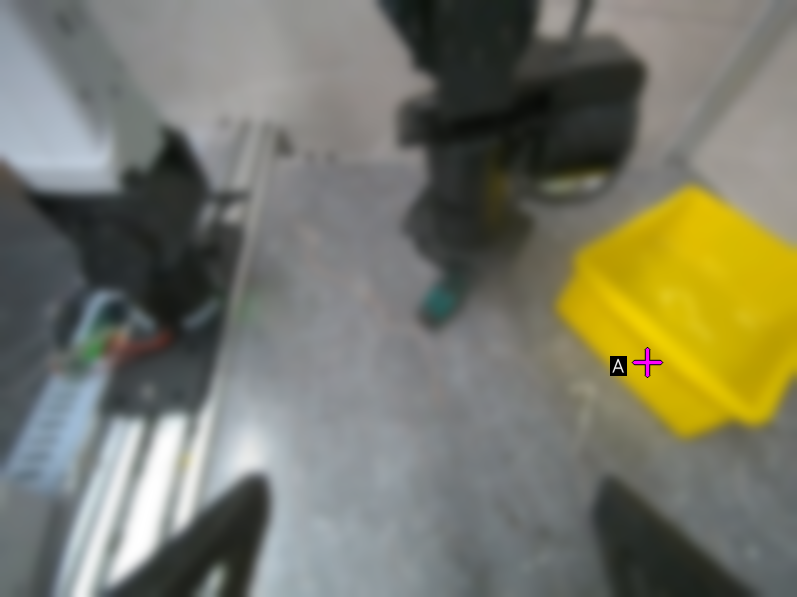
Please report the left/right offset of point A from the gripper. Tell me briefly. About 0.186 m right, I think.
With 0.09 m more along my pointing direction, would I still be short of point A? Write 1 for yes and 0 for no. 1
